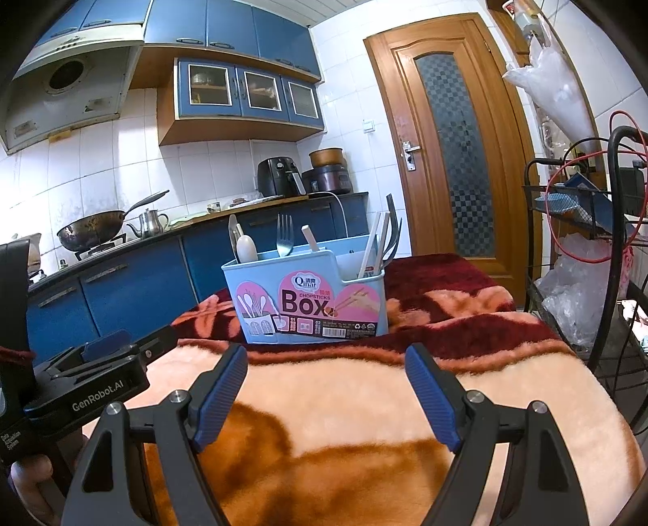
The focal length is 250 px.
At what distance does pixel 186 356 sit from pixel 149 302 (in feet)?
1.699

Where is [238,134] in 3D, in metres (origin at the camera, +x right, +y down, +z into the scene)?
(-0.528, -0.902, 1.265)

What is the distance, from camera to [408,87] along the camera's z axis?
107.3 cm

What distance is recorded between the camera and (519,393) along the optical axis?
0.436ft

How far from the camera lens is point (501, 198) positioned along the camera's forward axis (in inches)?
42.23

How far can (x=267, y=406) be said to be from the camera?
19.1 cm

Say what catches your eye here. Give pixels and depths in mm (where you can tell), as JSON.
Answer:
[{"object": "black wire rack", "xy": [587, 251]}, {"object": "fork", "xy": [284, 239], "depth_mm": 319}]

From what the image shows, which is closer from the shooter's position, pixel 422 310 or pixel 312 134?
pixel 422 310

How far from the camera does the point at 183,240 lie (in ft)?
2.407

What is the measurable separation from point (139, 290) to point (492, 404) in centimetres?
84.9

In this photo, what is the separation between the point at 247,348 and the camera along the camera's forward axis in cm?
29.4

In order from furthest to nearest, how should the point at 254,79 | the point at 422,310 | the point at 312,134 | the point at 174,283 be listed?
the point at 312,134, the point at 254,79, the point at 174,283, the point at 422,310

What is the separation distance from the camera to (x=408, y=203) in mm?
1386

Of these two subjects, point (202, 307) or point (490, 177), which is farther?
point (490, 177)

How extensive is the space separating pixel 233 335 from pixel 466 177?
1.390m

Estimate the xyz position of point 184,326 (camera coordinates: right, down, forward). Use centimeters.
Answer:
(-25.9, 8.4, 40.0)

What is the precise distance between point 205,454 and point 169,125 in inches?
51.23

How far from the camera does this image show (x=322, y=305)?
0.271m
